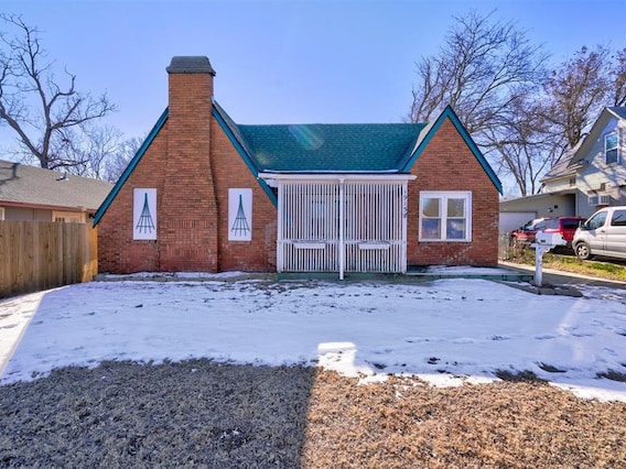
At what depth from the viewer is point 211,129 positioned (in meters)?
9.84

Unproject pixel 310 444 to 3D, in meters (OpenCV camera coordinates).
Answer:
(-0.02, 1.59, 2.52)

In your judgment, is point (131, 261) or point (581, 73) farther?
point (581, 73)

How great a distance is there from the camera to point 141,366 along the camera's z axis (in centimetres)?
390

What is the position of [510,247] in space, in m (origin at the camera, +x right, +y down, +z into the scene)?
(8.68, 0.55, 14.58)

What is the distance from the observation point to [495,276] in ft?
29.1

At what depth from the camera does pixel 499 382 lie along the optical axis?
349cm

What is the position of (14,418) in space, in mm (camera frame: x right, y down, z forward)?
(-2552, 1580, 2870)

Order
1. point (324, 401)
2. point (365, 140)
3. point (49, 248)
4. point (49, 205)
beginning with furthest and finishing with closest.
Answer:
point (49, 205)
point (365, 140)
point (49, 248)
point (324, 401)

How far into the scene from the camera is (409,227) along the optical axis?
10.7 m

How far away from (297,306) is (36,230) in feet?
22.3

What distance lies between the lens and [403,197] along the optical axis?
909 cm

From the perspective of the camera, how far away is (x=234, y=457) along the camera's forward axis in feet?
7.82

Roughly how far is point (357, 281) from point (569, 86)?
29.4m

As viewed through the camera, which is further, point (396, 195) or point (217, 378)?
point (396, 195)

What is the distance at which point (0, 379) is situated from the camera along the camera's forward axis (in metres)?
3.59

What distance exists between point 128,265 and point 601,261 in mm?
16143

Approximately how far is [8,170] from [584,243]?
2464 cm

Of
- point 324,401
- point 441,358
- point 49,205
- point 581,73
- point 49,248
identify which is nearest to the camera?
point 324,401

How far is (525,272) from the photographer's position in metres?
9.73

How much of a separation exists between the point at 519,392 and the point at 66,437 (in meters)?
4.02

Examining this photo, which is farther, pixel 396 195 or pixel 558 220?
pixel 558 220

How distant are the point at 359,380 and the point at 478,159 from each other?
30.3 feet
